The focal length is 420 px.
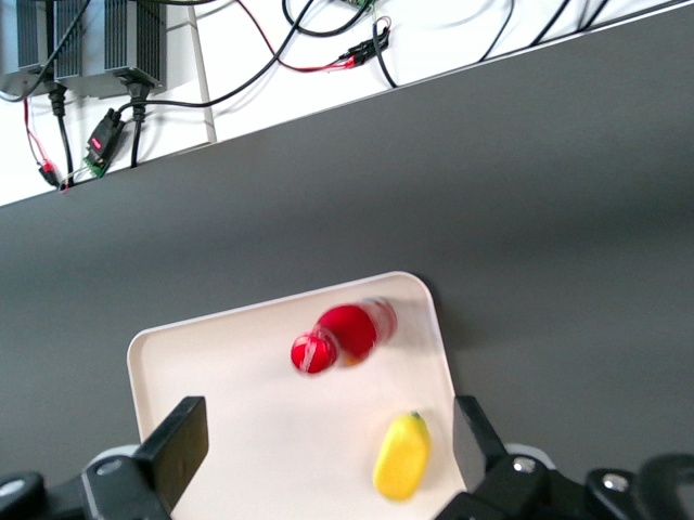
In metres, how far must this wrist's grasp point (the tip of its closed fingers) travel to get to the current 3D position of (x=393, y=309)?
0.291

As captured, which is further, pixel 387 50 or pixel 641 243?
pixel 387 50

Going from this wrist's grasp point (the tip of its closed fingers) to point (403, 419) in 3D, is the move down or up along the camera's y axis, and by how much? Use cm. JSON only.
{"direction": "down", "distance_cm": 10.2}

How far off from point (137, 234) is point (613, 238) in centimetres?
53.7

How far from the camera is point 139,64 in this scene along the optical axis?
49.3 centimetres

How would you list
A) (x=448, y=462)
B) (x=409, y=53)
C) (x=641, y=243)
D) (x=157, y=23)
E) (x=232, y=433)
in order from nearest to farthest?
(x=641, y=243) → (x=448, y=462) → (x=409, y=53) → (x=232, y=433) → (x=157, y=23)

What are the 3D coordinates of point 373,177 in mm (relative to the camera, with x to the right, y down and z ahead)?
(23, -91, 454)

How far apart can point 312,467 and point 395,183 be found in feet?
1.057

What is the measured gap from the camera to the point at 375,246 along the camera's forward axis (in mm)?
450

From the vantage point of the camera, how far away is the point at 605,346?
392 millimetres

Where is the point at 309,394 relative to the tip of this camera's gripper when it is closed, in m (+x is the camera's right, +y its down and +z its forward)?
(-0.037, 0.095, 0.305)

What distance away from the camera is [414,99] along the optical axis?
447 mm

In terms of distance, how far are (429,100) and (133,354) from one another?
46.2cm

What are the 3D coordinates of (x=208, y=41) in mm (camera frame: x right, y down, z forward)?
(-178, -273, 515)

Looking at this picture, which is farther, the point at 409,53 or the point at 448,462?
the point at 409,53

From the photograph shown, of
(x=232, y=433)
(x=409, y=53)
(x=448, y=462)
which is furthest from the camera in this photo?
(x=232, y=433)

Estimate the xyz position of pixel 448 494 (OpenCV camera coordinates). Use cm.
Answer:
(9.8, 23.7, 42.0)

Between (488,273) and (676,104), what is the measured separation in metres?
0.232

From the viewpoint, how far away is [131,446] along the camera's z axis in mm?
516

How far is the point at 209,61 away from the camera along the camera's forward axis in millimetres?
513

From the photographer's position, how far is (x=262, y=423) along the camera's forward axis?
47.2 cm

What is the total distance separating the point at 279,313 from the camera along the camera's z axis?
0.473m

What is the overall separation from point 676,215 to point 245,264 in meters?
0.438

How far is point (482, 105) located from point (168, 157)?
1.235ft

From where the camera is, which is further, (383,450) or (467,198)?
(467,198)

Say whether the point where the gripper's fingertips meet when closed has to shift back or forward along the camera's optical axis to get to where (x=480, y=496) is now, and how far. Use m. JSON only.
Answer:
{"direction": "back", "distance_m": 0.074}

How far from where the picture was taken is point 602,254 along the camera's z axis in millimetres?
396
